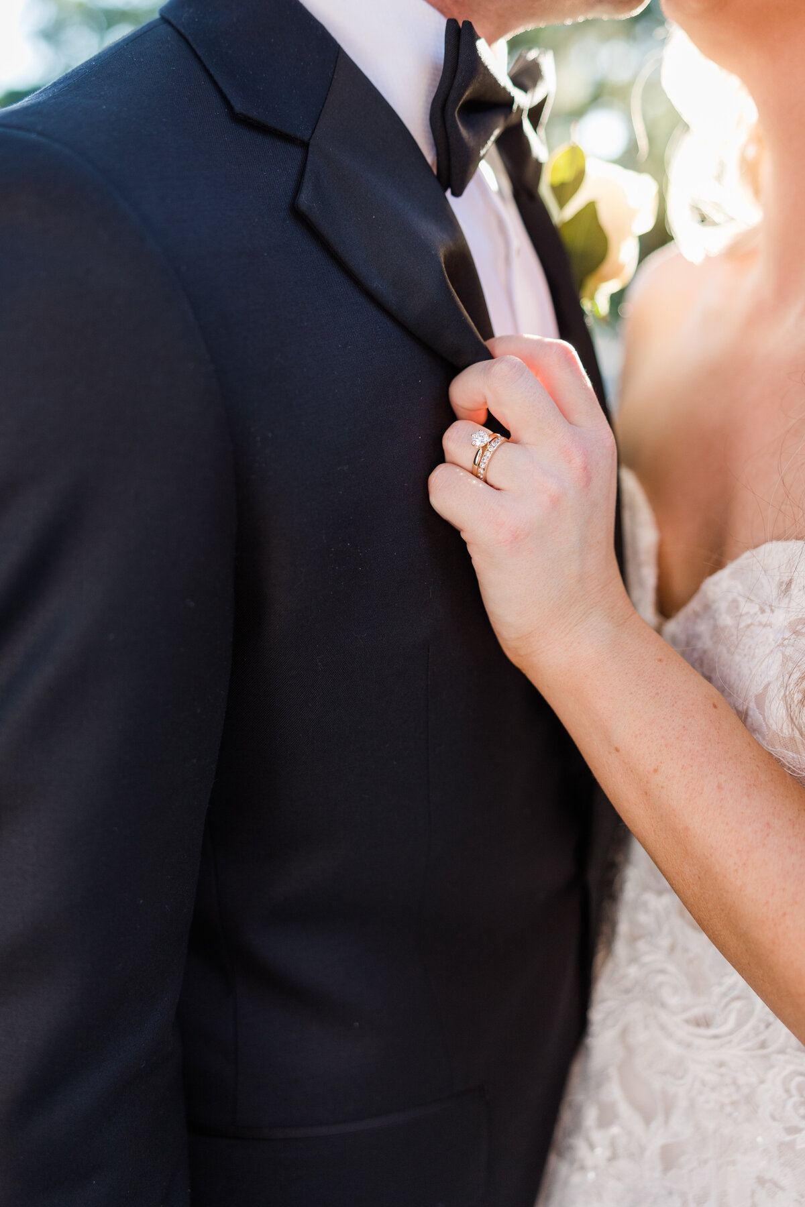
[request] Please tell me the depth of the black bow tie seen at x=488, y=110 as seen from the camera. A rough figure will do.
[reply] About 46 cm
